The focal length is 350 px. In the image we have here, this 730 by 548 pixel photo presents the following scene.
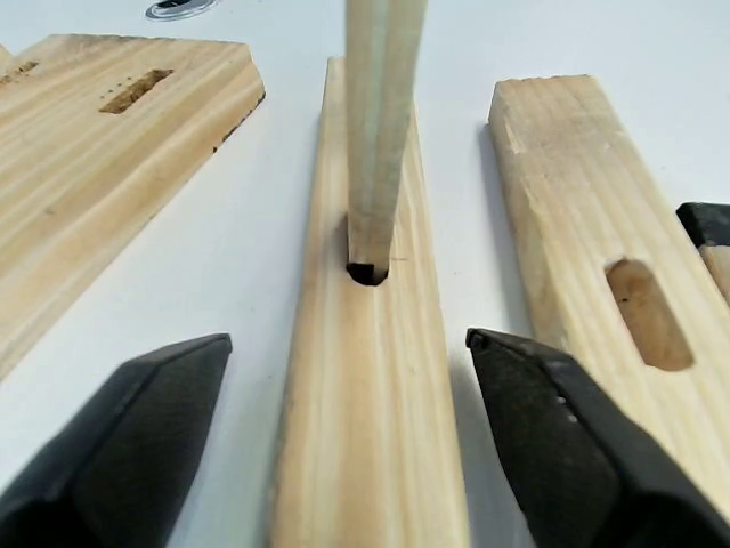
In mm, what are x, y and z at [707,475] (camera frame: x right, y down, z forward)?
(75, 38, 73)

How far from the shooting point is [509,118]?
14.9cm

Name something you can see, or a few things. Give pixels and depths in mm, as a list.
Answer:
- wooden leg (371, 387): 82 mm

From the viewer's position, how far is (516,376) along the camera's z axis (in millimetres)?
75

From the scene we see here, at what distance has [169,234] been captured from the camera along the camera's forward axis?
0.149 meters

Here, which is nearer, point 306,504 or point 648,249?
point 306,504

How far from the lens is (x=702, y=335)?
0.297ft

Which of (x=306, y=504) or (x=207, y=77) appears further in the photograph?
(x=207, y=77)

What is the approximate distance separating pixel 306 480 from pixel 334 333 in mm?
33

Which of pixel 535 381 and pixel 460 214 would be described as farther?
pixel 460 214

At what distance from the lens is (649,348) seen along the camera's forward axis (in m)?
0.098

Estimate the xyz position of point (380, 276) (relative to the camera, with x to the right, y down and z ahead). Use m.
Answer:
(0.005, -0.006, 0.095)

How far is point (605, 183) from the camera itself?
123mm

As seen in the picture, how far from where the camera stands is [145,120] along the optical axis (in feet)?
0.489

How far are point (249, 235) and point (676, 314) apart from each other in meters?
0.146

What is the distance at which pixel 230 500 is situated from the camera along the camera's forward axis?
0.294 feet

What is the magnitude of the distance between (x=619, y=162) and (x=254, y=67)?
0.185 metres

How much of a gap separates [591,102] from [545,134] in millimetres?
33
